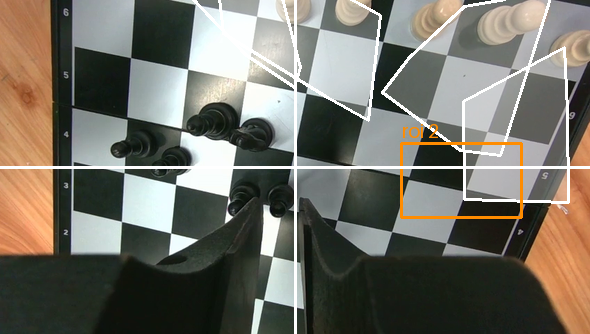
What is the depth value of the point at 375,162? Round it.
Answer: 0.16 metres.
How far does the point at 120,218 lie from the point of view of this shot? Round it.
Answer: 0.18 metres.
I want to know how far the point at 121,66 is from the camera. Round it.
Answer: 0.16 metres.
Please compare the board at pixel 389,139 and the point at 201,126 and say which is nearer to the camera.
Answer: The point at 201,126.
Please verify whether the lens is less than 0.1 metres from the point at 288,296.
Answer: No.
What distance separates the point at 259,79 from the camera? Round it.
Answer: 0.15 metres.
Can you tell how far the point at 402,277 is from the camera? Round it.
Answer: 0.03 metres.
